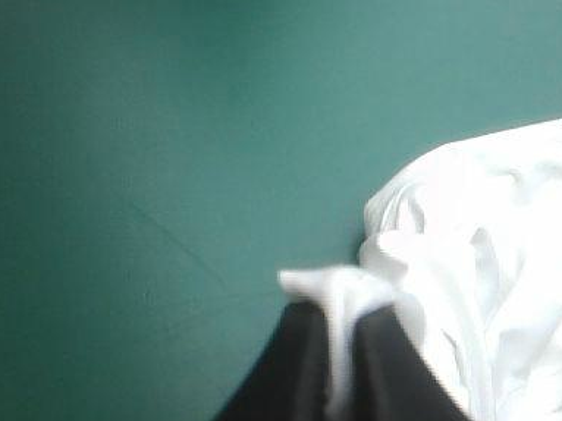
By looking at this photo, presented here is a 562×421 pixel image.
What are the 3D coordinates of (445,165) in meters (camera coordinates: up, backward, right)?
(0.029, -0.453, 0.104)

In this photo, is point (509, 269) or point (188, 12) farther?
point (188, 12)

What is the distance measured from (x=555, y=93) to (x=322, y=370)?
0.467 meters

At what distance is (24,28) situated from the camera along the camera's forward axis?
52.2 cm

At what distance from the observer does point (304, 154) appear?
484 millimetres

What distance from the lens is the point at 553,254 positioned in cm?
42.9

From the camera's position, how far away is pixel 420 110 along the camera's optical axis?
503 mm

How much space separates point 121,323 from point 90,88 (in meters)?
0.168

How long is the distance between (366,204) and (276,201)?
58 millimetres

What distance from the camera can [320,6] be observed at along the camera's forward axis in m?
0.542

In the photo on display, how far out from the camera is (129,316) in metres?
0.432

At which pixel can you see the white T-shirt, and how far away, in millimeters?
(521,266), 422 millimeters

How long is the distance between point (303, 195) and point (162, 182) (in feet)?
0.296

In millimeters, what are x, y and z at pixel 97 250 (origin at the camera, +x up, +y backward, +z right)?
(-23, -449, -109)

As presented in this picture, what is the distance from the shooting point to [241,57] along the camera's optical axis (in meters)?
0.518

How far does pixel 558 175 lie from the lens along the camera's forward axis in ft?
1.502
